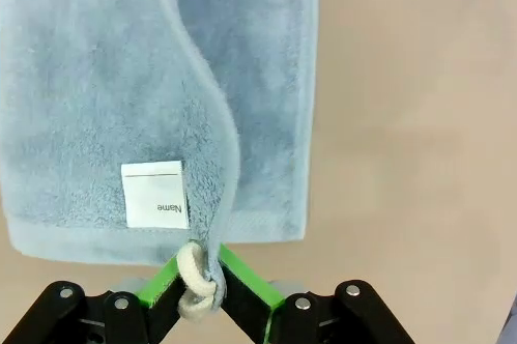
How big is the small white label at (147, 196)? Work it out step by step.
Real size ≈ 3.3 cm
Edge pixels: (125, 198), (185, 194)
Apparent size = √((185 − 125)² + (198 − 194)²) = 60 px
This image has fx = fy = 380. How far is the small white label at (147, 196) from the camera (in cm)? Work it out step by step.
Distance from the camera = focal length × real size / apparent size = 380 × 3.3 / 60 = 20.9 cm
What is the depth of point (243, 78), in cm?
19.0
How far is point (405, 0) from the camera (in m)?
0.180
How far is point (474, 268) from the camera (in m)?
0.213
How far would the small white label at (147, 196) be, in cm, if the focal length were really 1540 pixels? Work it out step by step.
Distance from the camera = focal length × real size / apparent size = 1540 × 3.3 / 60 = 84.7 cm
